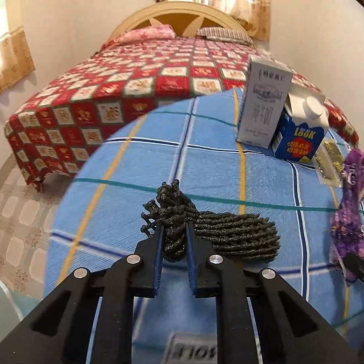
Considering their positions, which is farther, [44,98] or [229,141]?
[44,98]

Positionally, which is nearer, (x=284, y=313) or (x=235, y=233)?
(x=284, y=313)

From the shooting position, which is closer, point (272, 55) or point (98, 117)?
point (98, 117)

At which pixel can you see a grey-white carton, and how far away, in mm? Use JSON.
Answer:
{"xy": [263, 103], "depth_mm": 193}

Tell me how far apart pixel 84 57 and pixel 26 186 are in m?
2.103

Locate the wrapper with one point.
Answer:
[347,224]

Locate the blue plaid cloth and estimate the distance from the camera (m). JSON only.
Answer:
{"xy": [145, 168], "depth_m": 0.208}

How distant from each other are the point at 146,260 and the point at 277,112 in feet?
0.757

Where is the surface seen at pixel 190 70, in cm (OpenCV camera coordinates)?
(3.3, -36.3, 48.0)

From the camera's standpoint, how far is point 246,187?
19.6 centimetres

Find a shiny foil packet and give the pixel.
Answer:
(329, 162)

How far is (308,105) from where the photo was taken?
0.165 m

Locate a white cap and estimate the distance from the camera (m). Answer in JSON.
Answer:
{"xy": [313, 107], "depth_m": 0.163}

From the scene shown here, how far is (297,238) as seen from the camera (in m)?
0.155

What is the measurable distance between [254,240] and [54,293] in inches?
5.18

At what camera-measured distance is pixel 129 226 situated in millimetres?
162

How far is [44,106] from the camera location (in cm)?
45.0

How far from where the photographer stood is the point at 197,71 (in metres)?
0.475

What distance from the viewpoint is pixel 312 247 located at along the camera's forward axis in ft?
0.480

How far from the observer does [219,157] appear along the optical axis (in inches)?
8.85

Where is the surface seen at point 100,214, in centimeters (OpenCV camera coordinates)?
(-8.7, 3.5, 16.7)

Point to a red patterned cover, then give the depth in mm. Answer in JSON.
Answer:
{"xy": [145, 78], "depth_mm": 458}

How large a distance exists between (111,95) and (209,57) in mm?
547
